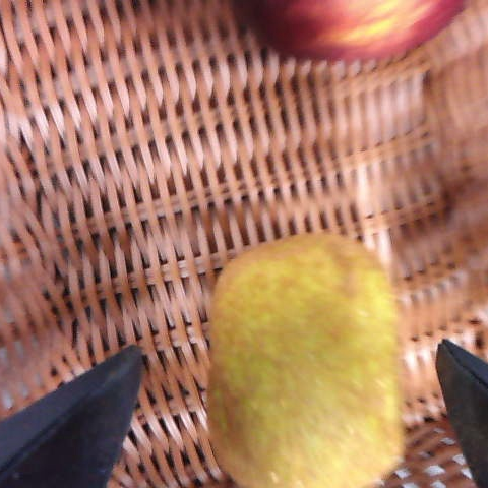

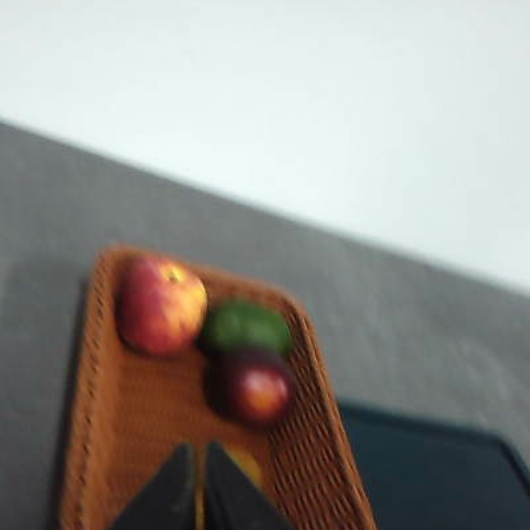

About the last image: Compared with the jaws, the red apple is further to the left in the image.
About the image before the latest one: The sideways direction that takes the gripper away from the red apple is left.
